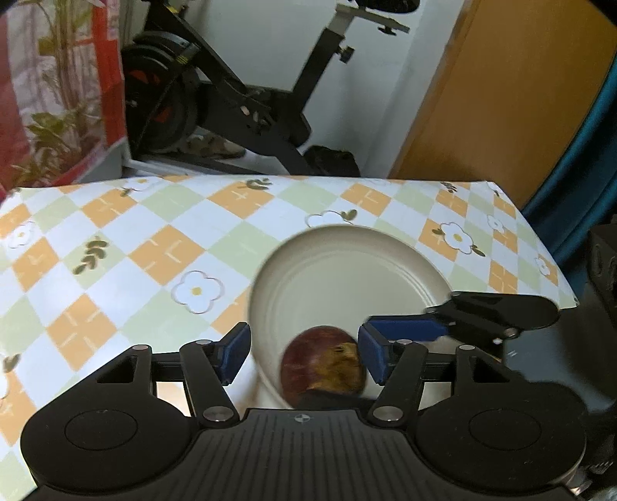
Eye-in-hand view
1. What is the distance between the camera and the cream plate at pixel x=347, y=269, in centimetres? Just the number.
24.7
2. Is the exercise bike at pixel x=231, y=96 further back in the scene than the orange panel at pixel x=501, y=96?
Yes
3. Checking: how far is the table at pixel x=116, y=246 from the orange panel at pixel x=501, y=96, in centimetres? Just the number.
57.0
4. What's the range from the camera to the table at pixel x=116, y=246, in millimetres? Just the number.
220
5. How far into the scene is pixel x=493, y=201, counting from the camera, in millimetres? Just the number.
412
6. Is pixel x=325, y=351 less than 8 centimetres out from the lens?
No
